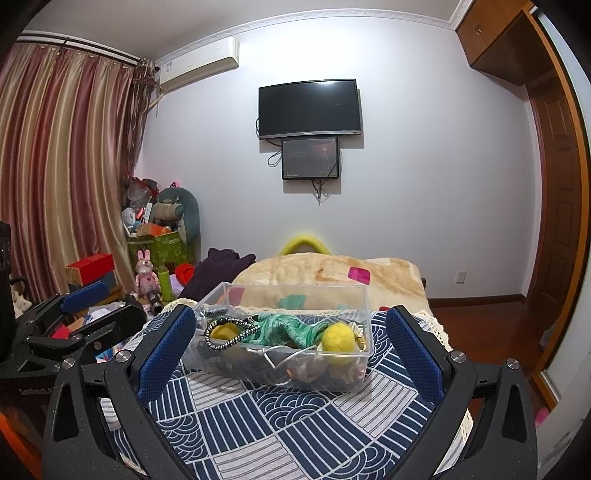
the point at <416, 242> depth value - 148 centimeters
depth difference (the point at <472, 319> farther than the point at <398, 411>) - 108 centimeters
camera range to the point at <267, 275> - 86 centimeters
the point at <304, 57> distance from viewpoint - 134 centimeters
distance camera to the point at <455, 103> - 114 centimeters
